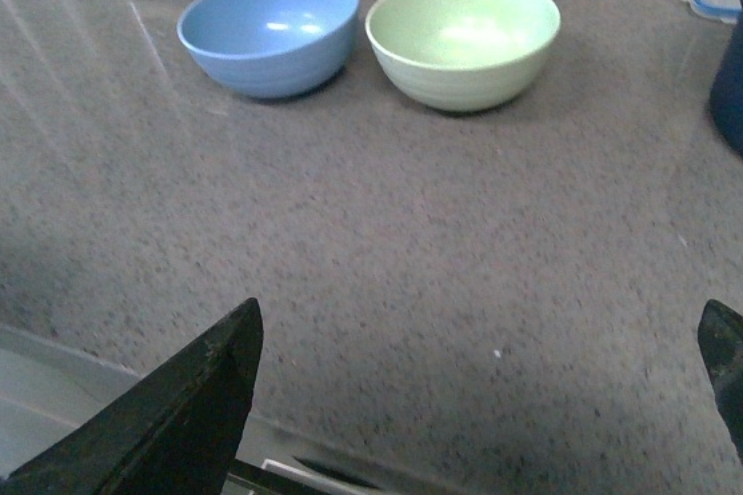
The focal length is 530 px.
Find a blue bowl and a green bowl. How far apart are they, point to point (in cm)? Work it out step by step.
Blue bowl: pixel (270, 35), depth ≈ 44.6 cm
Green bowl: pixel (459, 42), depth ≈ 42.9 cm
Offset in the image plane ≈ 15.9 cm
Depth offset = 44.6 - 42.9 = 1.7 cm
Straight-line distance = sqrt(offset in the image plane^2 + depth offset^2) = sqrt(15.9^2 + 1.7^2) = 16.0 cm
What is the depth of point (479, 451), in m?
0.22
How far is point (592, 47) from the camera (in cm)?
43.4
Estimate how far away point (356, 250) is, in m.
0.30
